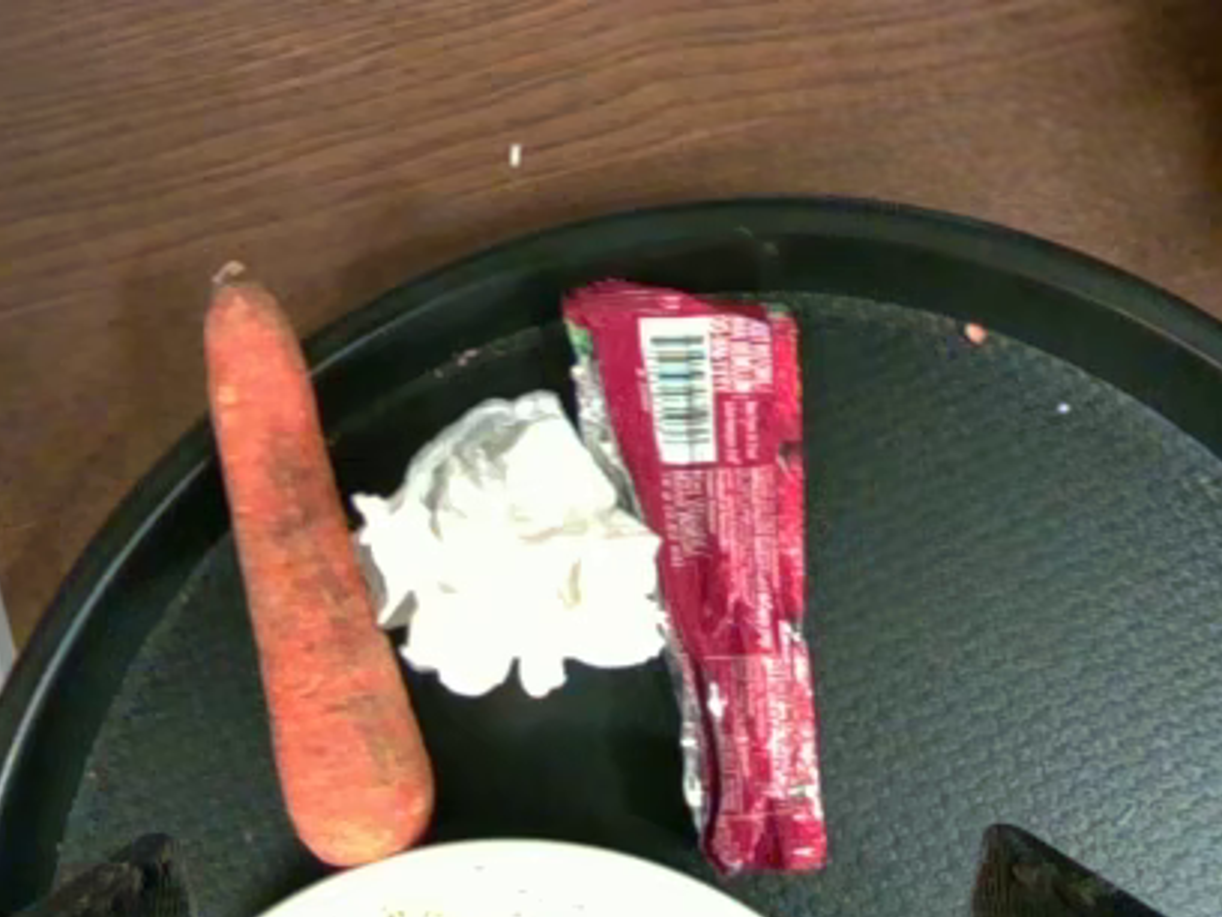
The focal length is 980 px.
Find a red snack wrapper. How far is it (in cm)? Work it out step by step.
Position in the image: (690, 361)
Opposite edges: (677, 294), (735, 869)
Apparent size = √((735 − 677)² + (869 − 294)²) = 578 px
Actual size ≈ 12.9 cm
Depth = focal length × actual size ÷ apparent size = 980 × 12.9 ÷ 578 = 21.9 cm
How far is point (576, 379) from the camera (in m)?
0.225
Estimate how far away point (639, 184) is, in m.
0.242
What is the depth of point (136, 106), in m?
0.247
